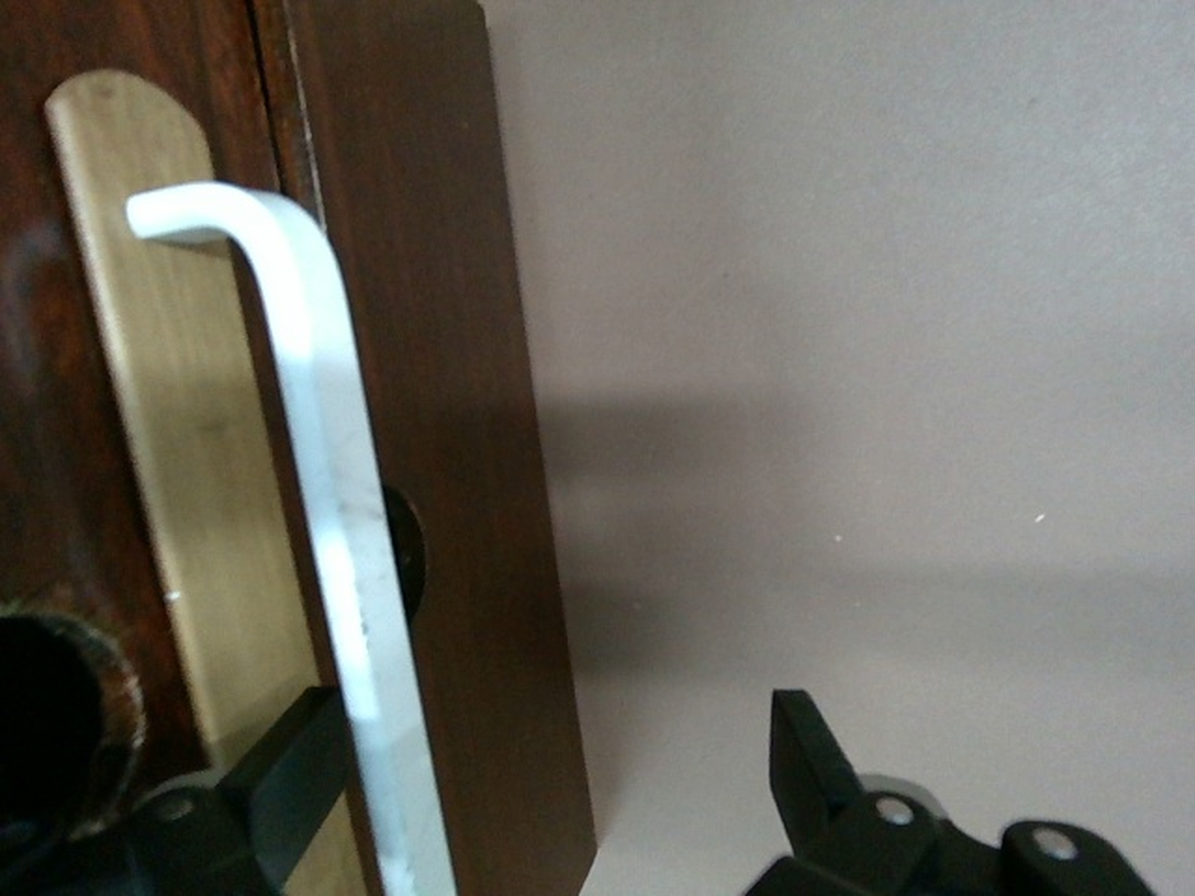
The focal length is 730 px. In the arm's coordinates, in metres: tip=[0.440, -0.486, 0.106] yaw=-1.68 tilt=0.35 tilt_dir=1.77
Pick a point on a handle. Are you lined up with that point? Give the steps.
Handle: at (327, 469)
Where the gripper would land: (675, 566)
Offset right in the image: about -0.023 m
Offset up in the image: about 0.068 m
Image right, in the arm's axes = (cos(yaw), sin(yaw)) = (cos(-1.68), sin(-1.68)) = (-0.109, -0.994)
Image up, in the arm's axes = (-sin(yaw), cos(yaw)) = (0.994, -0.109)
Move = offset right * image right + offset up * image up = -0.023 * (-0.109, -0.994) + 0.068 * (0.994, -0.109) = (0.070, 0.015) m
Goal = tip + move = (0.440, -0.486) + (0.070, 0.015) = (0.510, -0.471) m
Length of the move = sqrt(0.070^2 + 0.015^2) = 0.072 m
Lined up (within 0.02 m)? 0.072 >= 0.02, so no
